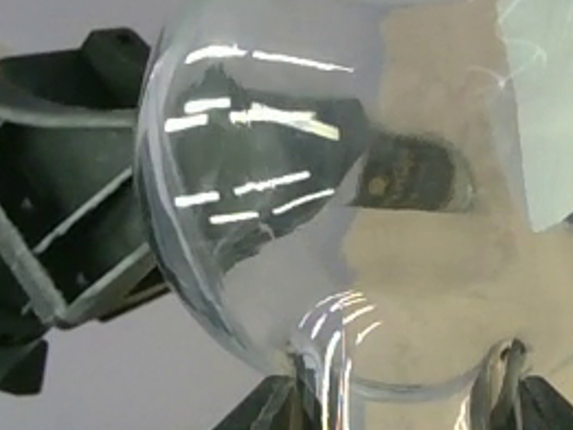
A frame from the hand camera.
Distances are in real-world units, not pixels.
What's the spatial distance between the point at (121, 356) and the point at (297, 317)?
=> 78.3 cm.
What's the spatial distance between the point at (343, 290) and the point at (459, 150)?
=> 2.5 cm.
What's the spatial distance between the point at (501, 86) and the point at (398, 145)?
=> 1.7 cm.
How far is the point at (121, 356) from where the picture was taken?
=> 89.7 cm.
The point at (343, 290) — depth?
=> 13.3 cm.
